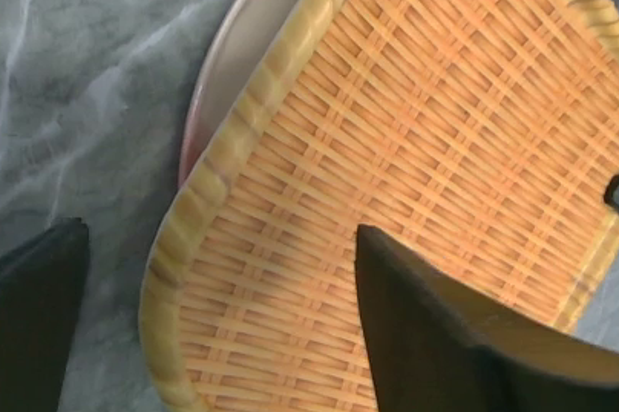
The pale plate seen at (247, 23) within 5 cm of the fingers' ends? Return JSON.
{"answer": false}
